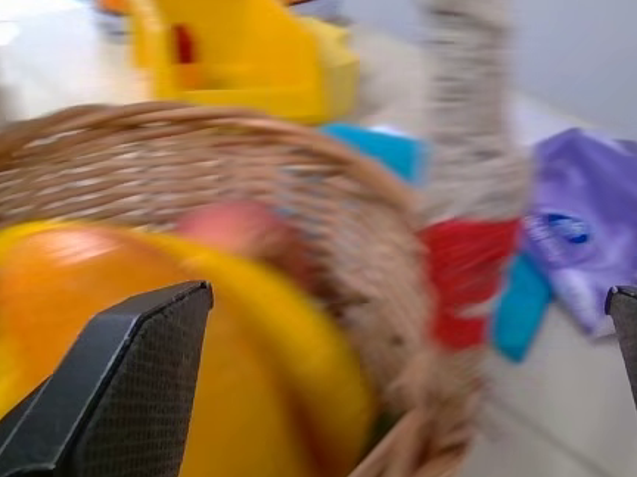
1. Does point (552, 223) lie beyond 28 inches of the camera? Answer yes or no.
No.
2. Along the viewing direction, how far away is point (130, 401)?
2.7 inches.
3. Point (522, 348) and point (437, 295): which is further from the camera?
Point (522, 348).
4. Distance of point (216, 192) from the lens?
10.1 inches.
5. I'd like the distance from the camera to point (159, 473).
3.0 inches.
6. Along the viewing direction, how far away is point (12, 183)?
9.2 inches.
